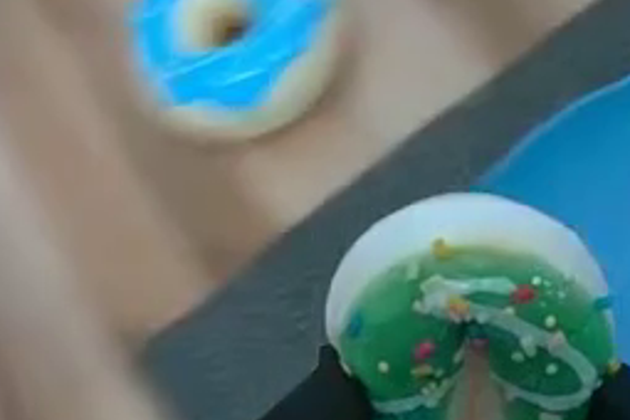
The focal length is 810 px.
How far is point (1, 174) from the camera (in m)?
0.321
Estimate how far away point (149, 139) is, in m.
0.310
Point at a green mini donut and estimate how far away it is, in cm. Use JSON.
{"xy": [470, 329], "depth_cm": 9.3}
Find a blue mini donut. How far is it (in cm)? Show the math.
Pixel: (233, 16)
Edges: (137, 35), (337, 35)
Apparent size = 337 - 137 = 200 px
Real size ~ 7.3 cm
Distance = focal length * real size / apparent size = 810 * 7.3 / 200 = 29.6 cm
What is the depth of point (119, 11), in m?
0.331
